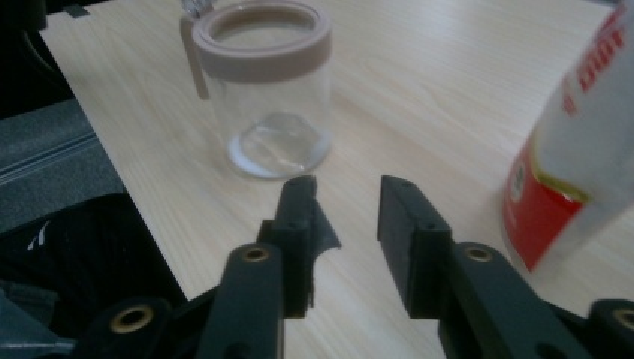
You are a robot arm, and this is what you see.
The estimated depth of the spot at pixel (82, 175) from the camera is 116.9 cm.
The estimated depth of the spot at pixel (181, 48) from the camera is 37.1 cm.
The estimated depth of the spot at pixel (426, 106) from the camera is 28.6 cm.
